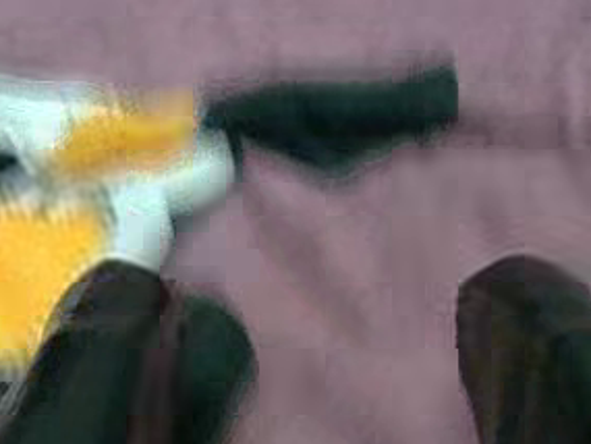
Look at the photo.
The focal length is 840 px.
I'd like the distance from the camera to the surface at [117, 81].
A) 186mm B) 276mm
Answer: A
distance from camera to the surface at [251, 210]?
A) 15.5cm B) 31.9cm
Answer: A
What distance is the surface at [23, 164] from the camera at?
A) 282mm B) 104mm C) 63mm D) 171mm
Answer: D
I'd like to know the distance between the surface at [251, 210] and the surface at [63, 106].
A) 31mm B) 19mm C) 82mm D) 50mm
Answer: D
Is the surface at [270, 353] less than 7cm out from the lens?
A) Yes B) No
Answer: B
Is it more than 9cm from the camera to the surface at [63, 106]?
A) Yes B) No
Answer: A
